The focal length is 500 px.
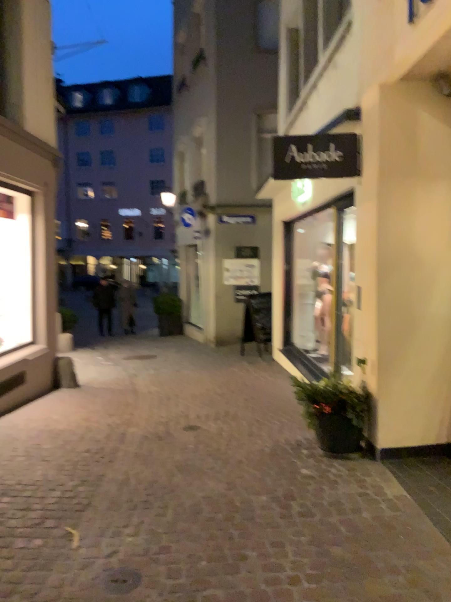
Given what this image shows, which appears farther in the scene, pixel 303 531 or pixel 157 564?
pixel 303 531

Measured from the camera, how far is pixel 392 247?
12.6 ft

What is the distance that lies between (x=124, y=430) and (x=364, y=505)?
2.49 meters

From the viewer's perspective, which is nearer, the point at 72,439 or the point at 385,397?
the point at 385,397

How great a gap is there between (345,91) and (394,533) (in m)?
3.53

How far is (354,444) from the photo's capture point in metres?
4.02

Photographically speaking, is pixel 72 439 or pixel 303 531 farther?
pixel 72 439

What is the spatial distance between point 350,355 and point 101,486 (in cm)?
241

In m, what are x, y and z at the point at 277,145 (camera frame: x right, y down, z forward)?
(0.46, -1.29, 4.34)

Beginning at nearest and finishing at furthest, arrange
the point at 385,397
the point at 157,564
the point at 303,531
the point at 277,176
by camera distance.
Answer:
the point at 157,564 → the point at 303,531 → the point at 385,397 → the point at 277,176

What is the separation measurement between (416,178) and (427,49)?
107 cm

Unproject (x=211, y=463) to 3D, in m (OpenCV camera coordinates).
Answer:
(-0.10, 1.31, 3.89)

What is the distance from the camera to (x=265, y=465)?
3818 mm

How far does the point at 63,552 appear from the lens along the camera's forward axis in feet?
8.56

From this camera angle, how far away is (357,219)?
4125 mm

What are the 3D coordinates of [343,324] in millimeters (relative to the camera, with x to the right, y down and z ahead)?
(1129, 287, 4773)

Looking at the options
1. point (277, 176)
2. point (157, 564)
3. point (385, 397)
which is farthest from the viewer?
point (277, 176)

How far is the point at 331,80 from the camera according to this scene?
186 inches

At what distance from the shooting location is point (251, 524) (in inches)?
113

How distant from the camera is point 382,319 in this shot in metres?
3.87

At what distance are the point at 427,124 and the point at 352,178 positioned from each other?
836 millimetres

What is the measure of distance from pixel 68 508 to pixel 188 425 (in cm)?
189

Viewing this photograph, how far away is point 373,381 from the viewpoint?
12.8 ft
